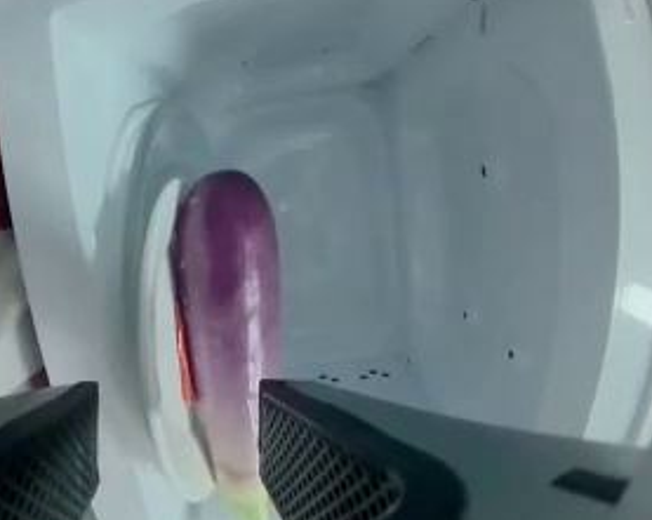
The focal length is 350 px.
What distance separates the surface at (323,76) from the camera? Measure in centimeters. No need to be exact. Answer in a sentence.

I'd estimate 30cm.

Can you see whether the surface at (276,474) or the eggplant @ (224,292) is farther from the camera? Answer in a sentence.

The eggplant @ (224,292) is the farther one.

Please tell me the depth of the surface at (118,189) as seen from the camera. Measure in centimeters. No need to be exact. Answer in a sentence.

The surface at (118,189) sits about 12cm away.

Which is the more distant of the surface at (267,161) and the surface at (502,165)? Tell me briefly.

the surface at (267,161)

